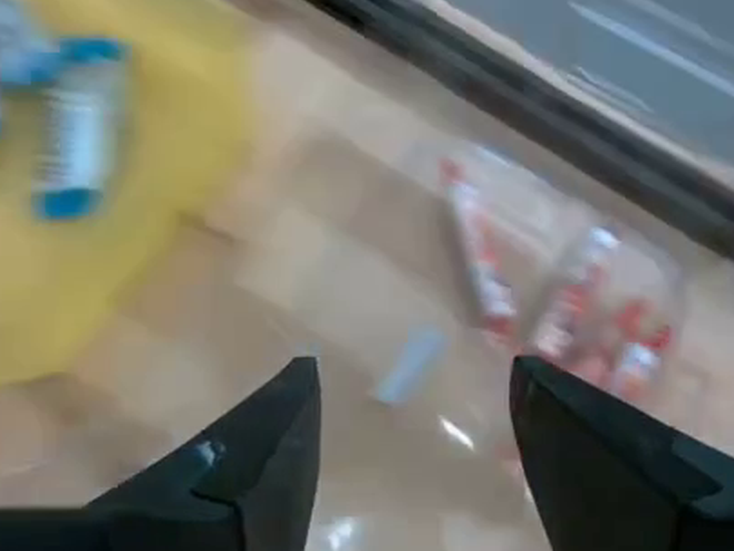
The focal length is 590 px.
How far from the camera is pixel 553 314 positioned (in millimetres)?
263

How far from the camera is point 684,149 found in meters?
0.27

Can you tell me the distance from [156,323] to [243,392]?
0.05 meters

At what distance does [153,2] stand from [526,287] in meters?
0.25

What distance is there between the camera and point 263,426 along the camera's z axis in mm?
76

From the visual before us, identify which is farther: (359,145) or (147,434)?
(359,145)

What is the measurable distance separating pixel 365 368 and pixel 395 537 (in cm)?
7.2

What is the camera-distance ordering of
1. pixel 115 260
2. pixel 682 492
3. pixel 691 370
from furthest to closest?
pixel 115 260
pixel 691 370
pixel 682 492

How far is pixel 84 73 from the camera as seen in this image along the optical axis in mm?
292

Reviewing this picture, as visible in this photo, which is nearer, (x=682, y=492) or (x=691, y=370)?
(x=682, y=492)

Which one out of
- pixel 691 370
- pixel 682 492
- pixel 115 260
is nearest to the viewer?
pixel 682 492

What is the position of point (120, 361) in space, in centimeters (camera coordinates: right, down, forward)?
(-11.2, 3.9, 26.9)

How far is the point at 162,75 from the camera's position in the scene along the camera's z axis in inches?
12.16

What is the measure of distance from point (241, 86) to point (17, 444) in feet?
0.66

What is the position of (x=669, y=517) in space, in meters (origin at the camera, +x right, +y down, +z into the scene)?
(0.032, 0.025, 0.060)

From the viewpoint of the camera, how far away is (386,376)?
0.857 ft

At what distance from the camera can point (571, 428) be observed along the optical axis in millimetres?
81

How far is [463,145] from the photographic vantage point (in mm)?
290

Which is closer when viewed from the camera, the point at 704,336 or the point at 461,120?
the point at 704,336

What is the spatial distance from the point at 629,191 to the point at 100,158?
0.25m

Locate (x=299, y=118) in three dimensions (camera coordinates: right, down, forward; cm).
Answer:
(-3.4, -7.9, 30.0)

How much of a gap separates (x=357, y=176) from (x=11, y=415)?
0.632 ft

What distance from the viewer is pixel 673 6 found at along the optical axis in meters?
0.30
